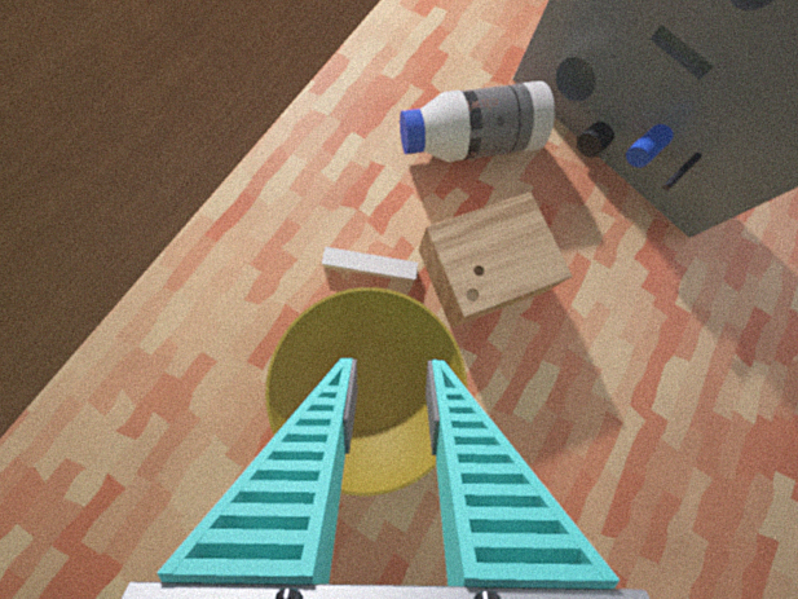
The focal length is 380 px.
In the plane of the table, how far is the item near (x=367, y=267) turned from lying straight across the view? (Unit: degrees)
9°.
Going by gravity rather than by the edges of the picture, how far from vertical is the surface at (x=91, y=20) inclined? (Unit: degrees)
0°.
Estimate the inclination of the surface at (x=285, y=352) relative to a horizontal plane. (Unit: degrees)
68°.
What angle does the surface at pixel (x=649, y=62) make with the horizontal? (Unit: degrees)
90°.
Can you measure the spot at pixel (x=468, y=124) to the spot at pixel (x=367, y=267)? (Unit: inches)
5 inches.
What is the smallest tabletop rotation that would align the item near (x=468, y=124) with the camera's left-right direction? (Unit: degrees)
11°.
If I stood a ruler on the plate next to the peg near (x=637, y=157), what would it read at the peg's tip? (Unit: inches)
1 inch.
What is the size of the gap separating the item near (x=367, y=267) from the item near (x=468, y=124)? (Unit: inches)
3 inches.
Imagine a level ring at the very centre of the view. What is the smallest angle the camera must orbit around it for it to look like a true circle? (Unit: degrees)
14°.
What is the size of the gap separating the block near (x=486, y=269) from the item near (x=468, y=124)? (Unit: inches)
2 inches.
